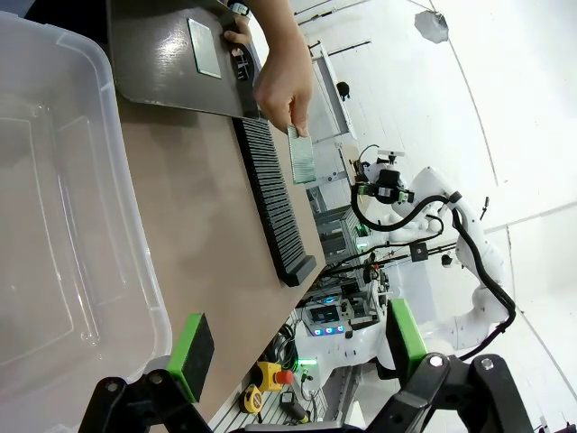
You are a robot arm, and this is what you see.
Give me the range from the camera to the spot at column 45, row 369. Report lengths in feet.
0.7 ft

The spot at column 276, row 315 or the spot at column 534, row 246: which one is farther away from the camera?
the spot at column 534, row 246

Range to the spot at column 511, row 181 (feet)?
12.1 ft

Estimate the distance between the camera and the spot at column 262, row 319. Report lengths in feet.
2.2 ft

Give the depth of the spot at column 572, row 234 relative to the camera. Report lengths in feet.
11.3 ft

